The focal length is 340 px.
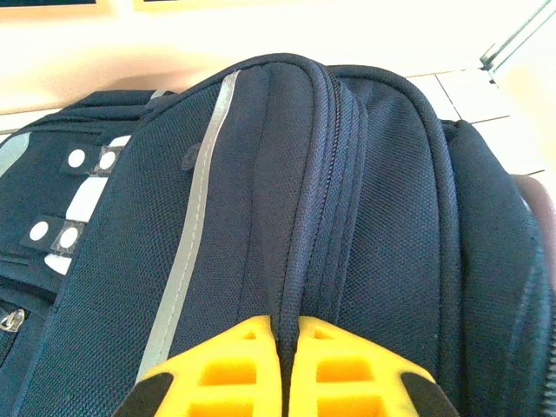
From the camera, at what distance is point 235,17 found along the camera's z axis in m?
0.374

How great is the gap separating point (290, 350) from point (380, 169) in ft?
0.241

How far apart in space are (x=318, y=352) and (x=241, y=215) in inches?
2.57

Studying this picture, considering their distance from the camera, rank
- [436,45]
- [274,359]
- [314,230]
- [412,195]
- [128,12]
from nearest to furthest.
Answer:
[274,359] < [314,230] < [412,195] < [128,12] < [436,45]

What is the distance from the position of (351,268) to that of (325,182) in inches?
1.13

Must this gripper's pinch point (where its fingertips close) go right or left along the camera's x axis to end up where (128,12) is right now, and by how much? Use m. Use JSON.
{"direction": "left", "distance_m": 0.147}

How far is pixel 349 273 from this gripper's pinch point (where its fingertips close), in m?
0.028

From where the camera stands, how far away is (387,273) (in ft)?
0.343

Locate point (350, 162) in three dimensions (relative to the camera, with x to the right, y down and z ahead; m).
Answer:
(0.024, -0.016, 0.110)

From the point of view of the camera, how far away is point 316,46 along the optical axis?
1.459 ft

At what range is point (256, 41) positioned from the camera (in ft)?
1.339

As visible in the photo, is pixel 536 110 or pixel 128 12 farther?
pixel 536 110

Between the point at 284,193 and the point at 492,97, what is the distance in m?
0.592

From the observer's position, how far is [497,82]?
606 mm

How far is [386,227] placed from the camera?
0.111 m

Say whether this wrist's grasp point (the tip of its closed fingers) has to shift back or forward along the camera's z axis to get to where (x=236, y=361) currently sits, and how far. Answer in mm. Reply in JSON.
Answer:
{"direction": "back", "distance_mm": 23}

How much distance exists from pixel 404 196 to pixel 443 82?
1.701 ft

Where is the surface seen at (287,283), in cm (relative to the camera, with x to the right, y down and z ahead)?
(0.3, 1.8, 8.6)

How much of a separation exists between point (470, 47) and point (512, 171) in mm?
223

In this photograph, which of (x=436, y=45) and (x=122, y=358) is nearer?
(x=122, y=358)

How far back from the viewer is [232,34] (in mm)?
390

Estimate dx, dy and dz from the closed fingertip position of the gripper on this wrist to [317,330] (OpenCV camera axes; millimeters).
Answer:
(8, -6, -13)

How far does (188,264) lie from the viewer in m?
0.128

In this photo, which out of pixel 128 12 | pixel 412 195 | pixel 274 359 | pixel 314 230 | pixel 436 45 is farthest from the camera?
pixel 436 45

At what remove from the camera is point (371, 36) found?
0.460 meters

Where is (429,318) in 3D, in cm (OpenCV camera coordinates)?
(4.5, 3.2, 10.0)

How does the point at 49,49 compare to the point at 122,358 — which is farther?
the point at 49,49
